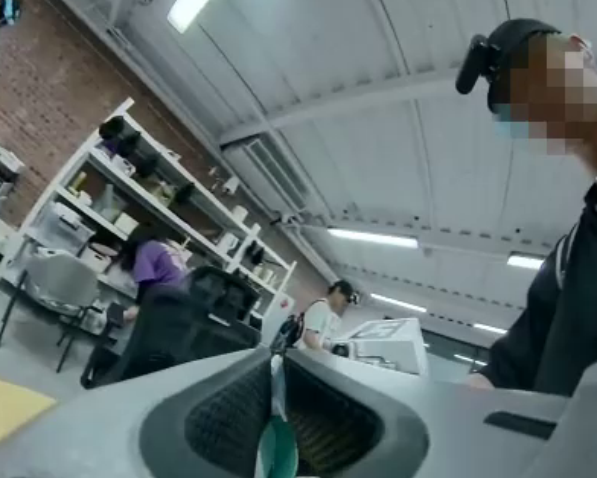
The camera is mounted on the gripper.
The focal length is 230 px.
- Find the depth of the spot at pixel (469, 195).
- Around 208.0 centimeters.
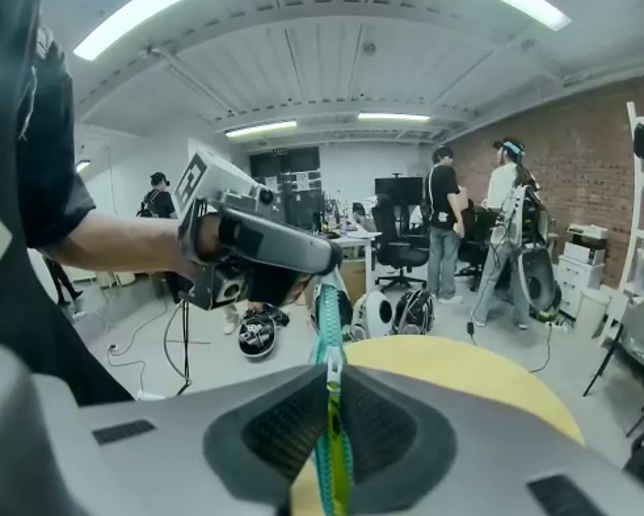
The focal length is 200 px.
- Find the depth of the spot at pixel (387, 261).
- Around 221.2 centimeters.
